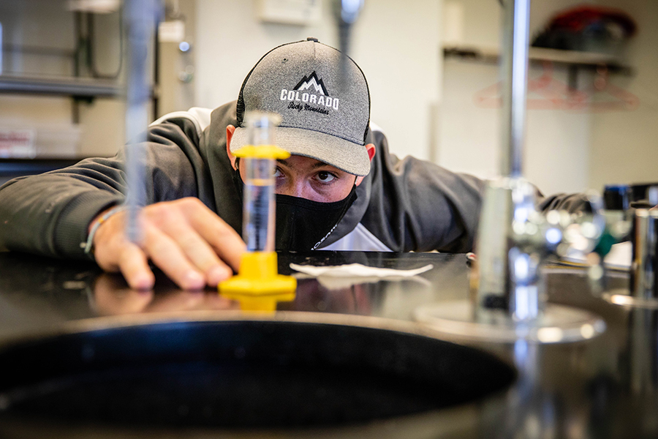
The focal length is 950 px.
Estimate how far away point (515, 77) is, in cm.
74.6
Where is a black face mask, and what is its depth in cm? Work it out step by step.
Pixel: (303, 219)
Edges: (240, 199), (337, 222)
Span in the image = sqrt((337 - 240)^2 + (222 - 199)^2) = 100 px
True span ≈ 14.6 cm
Distance from the camera = focal length * true span / span in the image = 950 * 14.6 / 100 = 138.7 cm
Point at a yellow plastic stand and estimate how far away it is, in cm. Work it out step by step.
Pixel: (259, 277)
Edges: (219, 284), (295, 279)
Span in the image = sqrt((295 - 219)^2 + (284 - 279)^2) = 76 px
True span ≈ 6.8 cm
Distance from the camera = focal length * true span / span in the image = 950 * 6.8 / 76 = 85.0 cm
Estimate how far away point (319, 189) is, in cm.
139.9
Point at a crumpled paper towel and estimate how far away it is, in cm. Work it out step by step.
Pixel: (356, 274)
Edges: (290, 266), (429, 269)
Span in the image = sqrt((429 - 290)^2 + (269 - 266)^2) = 139 px
True span ≈ 13.8 cm
Distance from the camera = focal length * true span / span in the image = 950 * 13.8 / 139 = 94.3 cm
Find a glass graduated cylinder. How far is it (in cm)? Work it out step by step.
Pixel: (259, 205)
Edges: (259, 158), (259, 251)
Span in the image = 251 - 158 = 93 px
True span ≈ 8.3 cm
Distance from the camera = focal length * true span / span in the image = 950 * 8.3 / 93 = 84.8 cm
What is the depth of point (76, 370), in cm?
75.2
